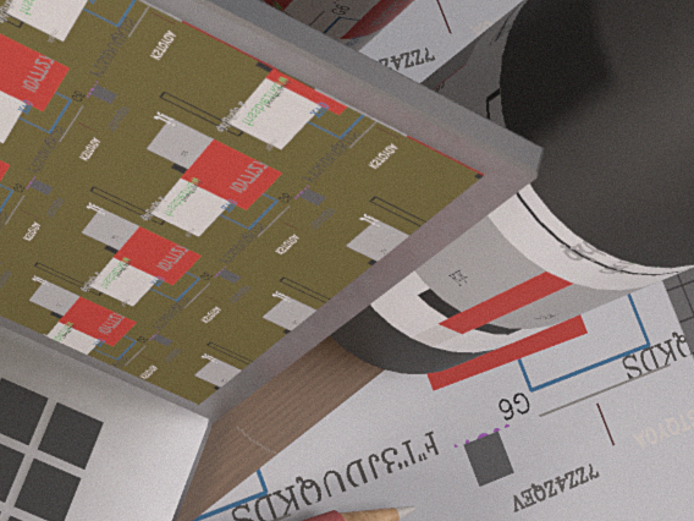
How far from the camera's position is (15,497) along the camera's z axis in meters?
0.50

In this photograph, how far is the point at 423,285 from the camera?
1.632 feet

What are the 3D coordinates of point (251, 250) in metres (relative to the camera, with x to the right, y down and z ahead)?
(-0.025, -0.003, 0.422)

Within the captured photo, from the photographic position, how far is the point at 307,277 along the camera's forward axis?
0.43 m

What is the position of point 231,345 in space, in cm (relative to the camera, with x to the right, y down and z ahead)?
(-3.4, 2.5, 47.5)

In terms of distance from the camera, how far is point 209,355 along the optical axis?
0.48 m

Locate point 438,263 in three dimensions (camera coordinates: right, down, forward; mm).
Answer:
(27, 1, 483)

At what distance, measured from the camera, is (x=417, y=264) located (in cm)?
40.7

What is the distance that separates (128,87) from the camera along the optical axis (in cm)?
37.2

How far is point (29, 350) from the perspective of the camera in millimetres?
510

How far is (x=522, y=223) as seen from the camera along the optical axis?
439 millimetres

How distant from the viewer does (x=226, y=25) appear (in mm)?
342

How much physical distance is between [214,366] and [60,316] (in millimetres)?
49
